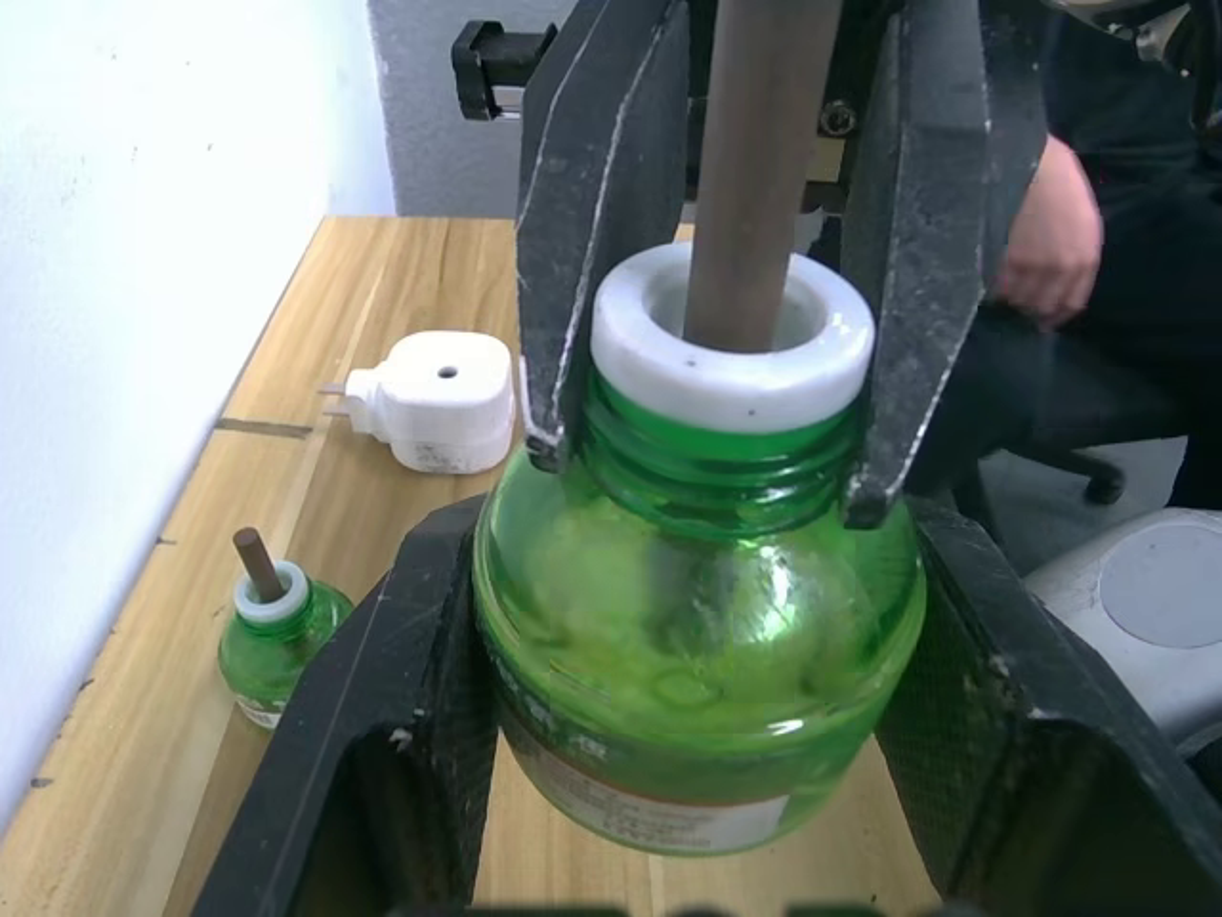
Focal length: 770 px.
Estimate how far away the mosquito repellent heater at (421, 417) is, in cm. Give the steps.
Physical span ≈ 6.1 cm
Edge pixels: (421, 333), (421, 470)
Apparent span = 470 − 333 = 137 px
Distance = focal length × physical span / apparent span = 770 × 6.1 / 137 = 34.3 cm
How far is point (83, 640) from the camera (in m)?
0.28
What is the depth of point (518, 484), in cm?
6.8
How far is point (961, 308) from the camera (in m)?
0.06
